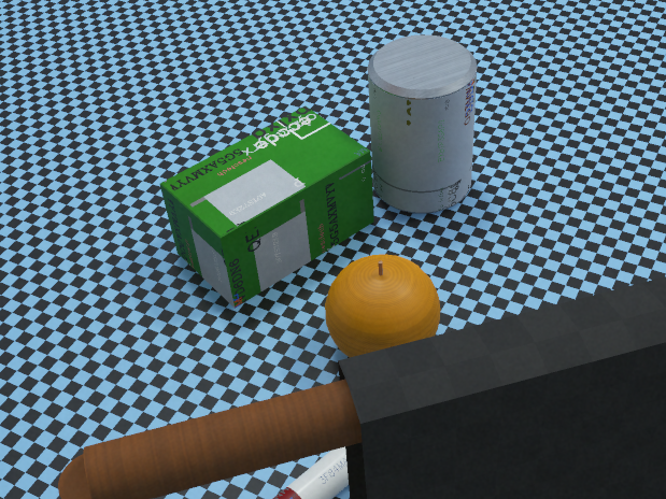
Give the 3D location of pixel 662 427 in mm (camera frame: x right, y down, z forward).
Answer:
(99, 54, 287)

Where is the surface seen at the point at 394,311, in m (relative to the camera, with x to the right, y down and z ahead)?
(0.036, 0.036, 0.555)

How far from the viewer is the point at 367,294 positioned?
559 mm

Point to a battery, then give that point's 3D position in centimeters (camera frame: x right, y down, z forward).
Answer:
(302, 498), at (-1.6, 13.5, 51.4)

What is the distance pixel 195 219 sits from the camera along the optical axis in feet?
2.024

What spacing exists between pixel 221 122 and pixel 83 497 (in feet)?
1.887

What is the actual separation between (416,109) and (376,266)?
0.395 ft

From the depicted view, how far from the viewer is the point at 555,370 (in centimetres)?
25.4

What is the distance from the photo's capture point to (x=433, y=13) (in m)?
0.894

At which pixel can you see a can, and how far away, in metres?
(422, 122), 0.635 metres

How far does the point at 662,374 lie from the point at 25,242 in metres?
0.543

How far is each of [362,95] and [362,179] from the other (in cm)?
17.1

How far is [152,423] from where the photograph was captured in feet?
1.905

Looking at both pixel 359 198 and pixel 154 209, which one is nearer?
pixel 359 198

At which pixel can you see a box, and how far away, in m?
[270, 203], 0.615 m

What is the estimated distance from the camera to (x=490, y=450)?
0.270m

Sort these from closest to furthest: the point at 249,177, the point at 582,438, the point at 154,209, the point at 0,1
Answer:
the point at 582,438
the point at 249,177
the point at 154,209
the point at 0,1

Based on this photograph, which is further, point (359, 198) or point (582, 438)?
point (359, 198)

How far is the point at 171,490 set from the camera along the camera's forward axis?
9.77 inches

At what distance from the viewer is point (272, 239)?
63.0 cm
